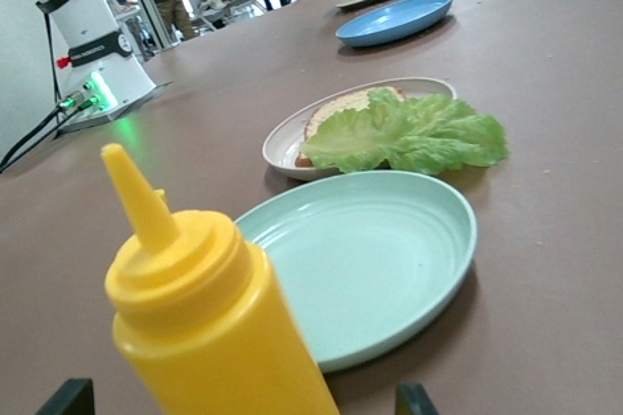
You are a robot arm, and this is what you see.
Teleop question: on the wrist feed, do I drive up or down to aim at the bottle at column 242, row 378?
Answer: Up
